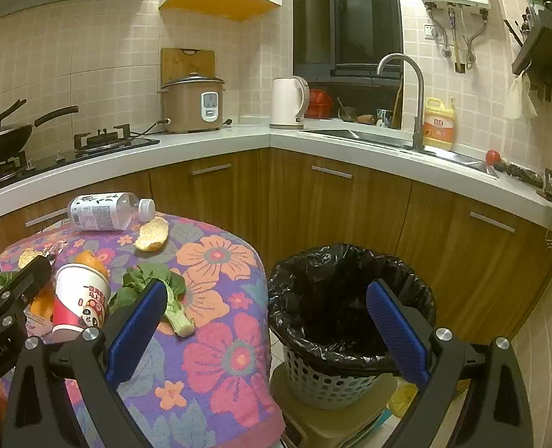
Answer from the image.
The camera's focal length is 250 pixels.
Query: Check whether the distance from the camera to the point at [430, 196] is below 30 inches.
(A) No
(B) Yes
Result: (B)
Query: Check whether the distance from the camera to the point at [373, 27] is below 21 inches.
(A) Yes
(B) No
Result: (B)
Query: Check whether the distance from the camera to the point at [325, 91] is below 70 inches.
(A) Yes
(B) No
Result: (A)
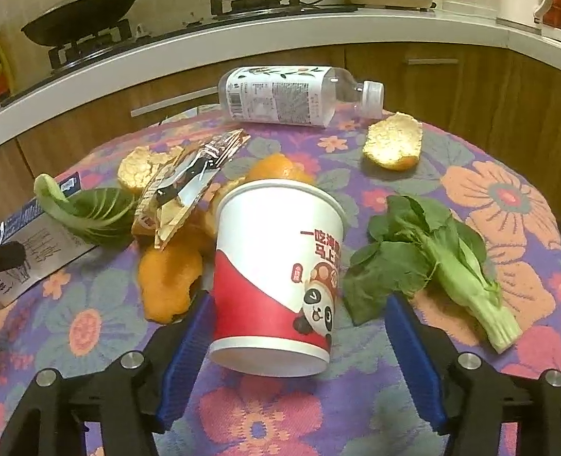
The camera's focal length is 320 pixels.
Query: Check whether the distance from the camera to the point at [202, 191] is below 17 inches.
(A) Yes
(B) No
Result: (A)
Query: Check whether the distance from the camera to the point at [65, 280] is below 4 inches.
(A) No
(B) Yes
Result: (A)
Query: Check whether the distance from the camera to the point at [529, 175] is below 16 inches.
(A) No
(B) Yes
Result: (A)
